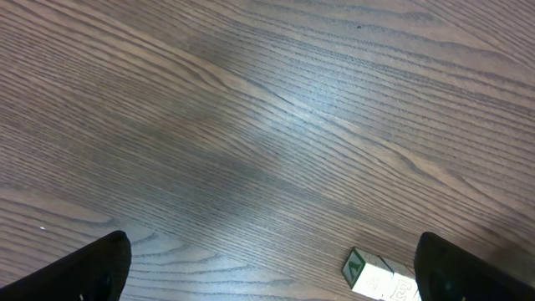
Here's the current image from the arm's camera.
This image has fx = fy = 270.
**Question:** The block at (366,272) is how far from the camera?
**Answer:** I'd say 244 mm.

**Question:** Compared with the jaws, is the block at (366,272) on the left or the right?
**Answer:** right

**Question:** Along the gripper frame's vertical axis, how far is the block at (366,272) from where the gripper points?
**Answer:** Around 134 mm down, I think.

